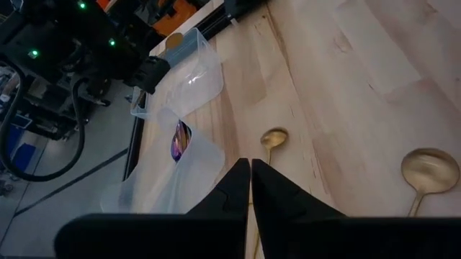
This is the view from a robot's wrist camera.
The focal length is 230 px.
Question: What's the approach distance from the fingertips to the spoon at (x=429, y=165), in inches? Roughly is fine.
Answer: ~3 inches

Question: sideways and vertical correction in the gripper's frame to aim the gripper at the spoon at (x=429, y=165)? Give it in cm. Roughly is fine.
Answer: right 16 centimetres; down 4 centimetres

